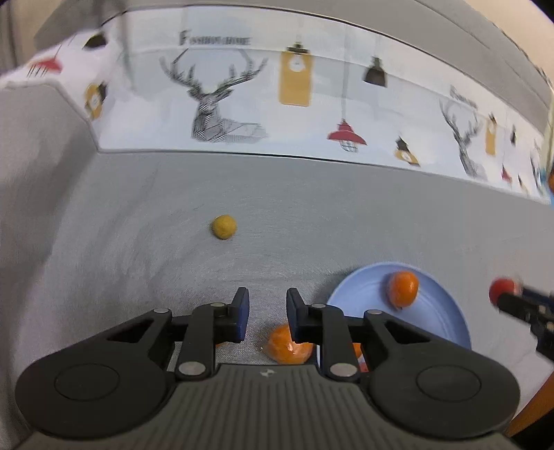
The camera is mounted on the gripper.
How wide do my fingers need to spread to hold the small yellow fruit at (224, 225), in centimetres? 2.7 cm
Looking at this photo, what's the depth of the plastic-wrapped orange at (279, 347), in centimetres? 20.0 cm
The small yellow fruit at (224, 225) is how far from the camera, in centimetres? 27.7 cm
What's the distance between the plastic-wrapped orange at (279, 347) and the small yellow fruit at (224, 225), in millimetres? 141 mm
